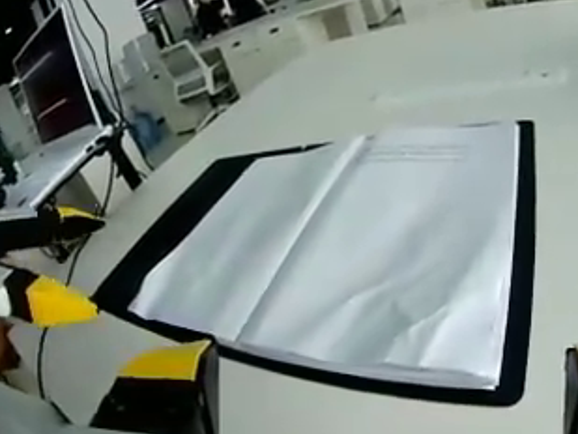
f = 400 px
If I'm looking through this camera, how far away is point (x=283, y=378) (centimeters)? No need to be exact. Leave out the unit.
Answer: 26
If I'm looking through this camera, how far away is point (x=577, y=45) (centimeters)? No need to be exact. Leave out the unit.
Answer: 48
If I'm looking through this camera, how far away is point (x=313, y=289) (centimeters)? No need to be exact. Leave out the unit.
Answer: 30
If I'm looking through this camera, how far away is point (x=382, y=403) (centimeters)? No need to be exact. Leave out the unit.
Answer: 21
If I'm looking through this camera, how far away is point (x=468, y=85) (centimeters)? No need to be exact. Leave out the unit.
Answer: 51
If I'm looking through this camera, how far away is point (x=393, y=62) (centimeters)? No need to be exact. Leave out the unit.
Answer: 73
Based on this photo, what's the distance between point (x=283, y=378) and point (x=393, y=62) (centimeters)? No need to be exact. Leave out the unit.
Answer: 67
